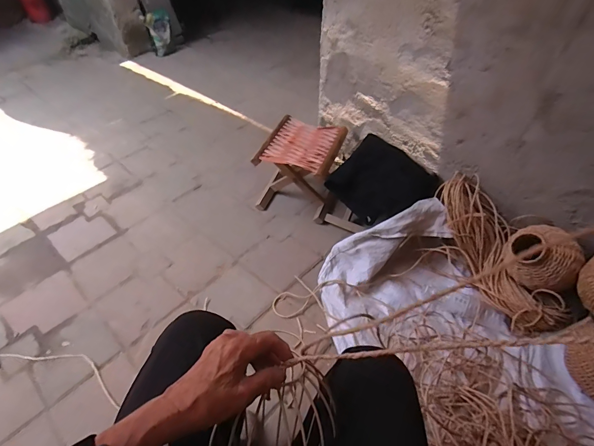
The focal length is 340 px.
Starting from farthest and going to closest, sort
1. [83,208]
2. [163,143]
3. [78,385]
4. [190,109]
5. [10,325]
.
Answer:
[190,109] > [163,143] > [83,208] > [10,325] > [78,385]

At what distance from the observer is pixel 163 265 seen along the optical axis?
3.791 ft

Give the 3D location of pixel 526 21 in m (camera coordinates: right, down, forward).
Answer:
(0.541, -0.474, 0.810)

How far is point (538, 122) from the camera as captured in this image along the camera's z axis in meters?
0.92

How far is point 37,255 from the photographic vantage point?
118.0 cm

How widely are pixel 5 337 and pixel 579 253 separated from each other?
1.59m

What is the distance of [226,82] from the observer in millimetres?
2138

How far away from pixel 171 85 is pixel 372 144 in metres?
1.50

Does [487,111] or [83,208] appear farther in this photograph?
[83,208]

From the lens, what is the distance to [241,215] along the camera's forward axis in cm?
131.7

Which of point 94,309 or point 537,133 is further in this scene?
point 94,309

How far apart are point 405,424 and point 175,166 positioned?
1.40m

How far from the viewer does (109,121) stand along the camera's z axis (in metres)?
1.79

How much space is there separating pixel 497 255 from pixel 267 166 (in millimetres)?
937

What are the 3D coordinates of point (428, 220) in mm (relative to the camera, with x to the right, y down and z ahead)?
(407, -8, 1068)

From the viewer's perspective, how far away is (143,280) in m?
1.11

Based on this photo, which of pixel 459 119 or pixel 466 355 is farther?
pixel 459 119

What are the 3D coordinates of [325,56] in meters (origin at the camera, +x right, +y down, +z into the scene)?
(0.106, -0.611, 1.262)

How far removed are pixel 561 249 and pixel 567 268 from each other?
0.06m

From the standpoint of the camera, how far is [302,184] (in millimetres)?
1295

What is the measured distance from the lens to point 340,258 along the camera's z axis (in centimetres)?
108.8

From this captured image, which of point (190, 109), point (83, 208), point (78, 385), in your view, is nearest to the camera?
point (78, 385)

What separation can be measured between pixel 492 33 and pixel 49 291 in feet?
4.81
